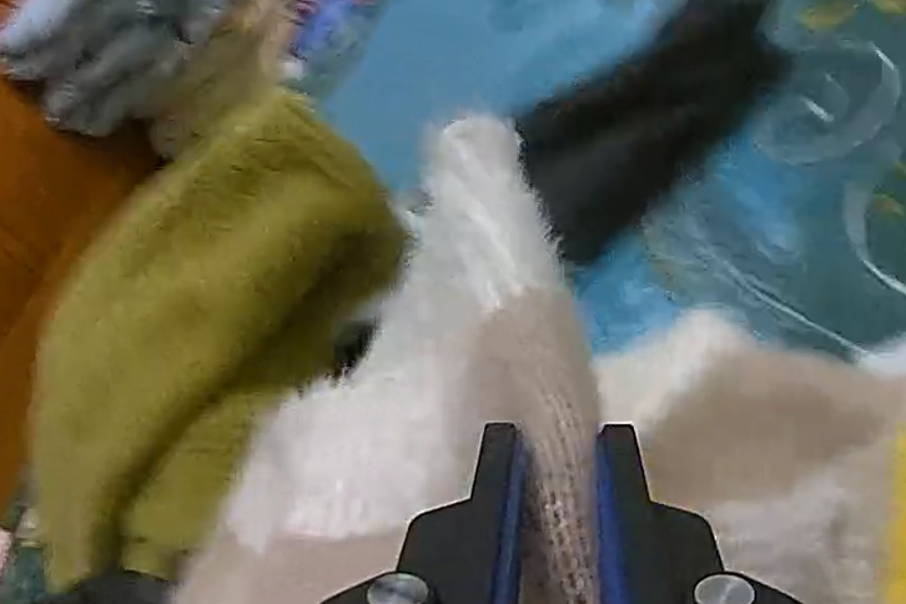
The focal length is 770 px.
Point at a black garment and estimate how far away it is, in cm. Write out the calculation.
Location: (620, 136)
Edge pixels: (621, 60), (697, 164)
Size in pixels = √((697 − 621)² + (164 − 60)²) = 129 px
Actual size ≈ 6.5 cm
Depth = focal length × actual size / size in pixels = 770 × 6.5 / 129 = 38.8 cm
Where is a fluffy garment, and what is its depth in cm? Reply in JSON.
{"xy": [211, 300], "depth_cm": 41.6}
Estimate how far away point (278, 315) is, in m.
0.425
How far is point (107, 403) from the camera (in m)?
0.413
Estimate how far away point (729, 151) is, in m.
0.377
